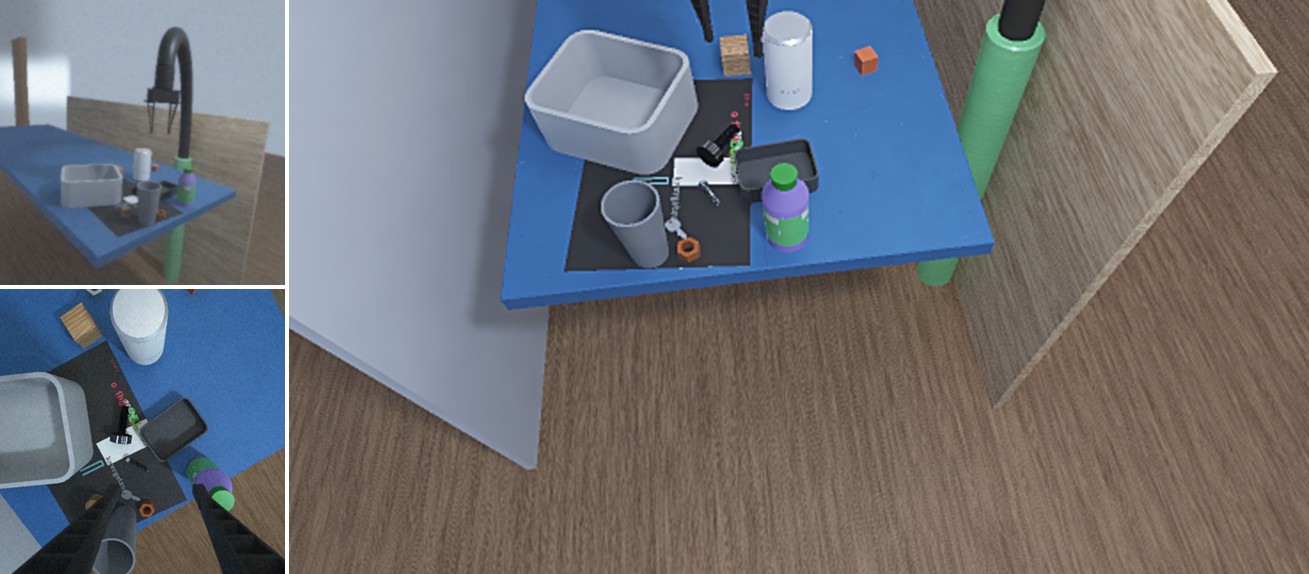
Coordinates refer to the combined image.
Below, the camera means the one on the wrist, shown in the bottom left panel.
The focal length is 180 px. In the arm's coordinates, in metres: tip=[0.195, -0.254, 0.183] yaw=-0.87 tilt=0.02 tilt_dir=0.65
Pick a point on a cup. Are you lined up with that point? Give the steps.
Cup: pixel (116, 551)
Where the gripper would land: (155, 438)
Offset right in the image ~ -0.067 m
Offset up in the image ~ -0.184 m
Image right, in the arm's axes = (cos(yaw), sin(yaw)) = (cos(-0.87), sin(-0.87)) = (0.645, -0.764)
Image up, in the arm's axes = (-sin(yaw), cos(yaw)) = (0.764, 0.645)
Move = offset right * image right + offset up * image up = -0.067 * (0.645, -0.764) + (-0.184) * (0.764, 0.645) = (-0.184, -0.067) m
New position = tip + move = (0.195, -0.254) + (-0.184, -0.067) = (0.011, -0.321) m
Length of the move = sqrt((-0.184)**2 + (-0.067)**2) = 0.196 m
Lined up (within 0.02 m)? 0.196 >= 0.02, so no
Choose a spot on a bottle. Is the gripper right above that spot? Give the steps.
Bottle: pixel (211, 480)
Where the gripper would land: (155, 438)
Offset right in the image ~ 0.075 m
Offset up in the image ~ -0.044 m
Image right, in the arm's axes = (cos(yaw), sin(yaw)) = (cos(-0.87), sin(-0.87)) = (0.645, -0.764)
Image up, in the arm's axes = (-sin(yaw), cos(yaw)) = (0.764, 0.645)
Move = offset right * image right + offset up * image up = 0.075 * (0.645, -0.764) + (-0.044) * (0.764, 0.645) = (0.015, -0.086) m
New position = tip + move = (0.195, -0.254) + (0.015, -0.086) = (0.210, -0.340) m
Length of the move = sqrt(0.015**2 + (-0.086)**2) = 0.087 m
Lined up (within 0.02 m)? 0.087 >= 0.02, so no
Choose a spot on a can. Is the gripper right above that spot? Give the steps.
Can: pixel (140, 322)
Where the gripper would land: (155, 438)
Offset right in the image ~ -0.016 m
Offset up in the image ~ 0.151 m
Image right, in the arm's axes = (cos(yaw), sin(yaw)) = (cos(-0.87), sin(-0.87)) = (0.645, -0.764)
Image up, in the arm's axes = (-sin(yaw), cos(yaw)) = (0.764, 0.645)
Move = offset right * image right + offset up * image up = -0.016 * (0.645, -0.764) + 0.151 * (0.764, 0.645) = (0.105, 0.110) m
New position = tip + move = (0.195, -0.254) + (0.105, 0.110) = (0.300, -0.144) m
Length of the move = sqrt(0.105**2 + 0.110**2) = 0.152 m
Lined up (within 0.02 m)? 0.152 >= 0.02, so no
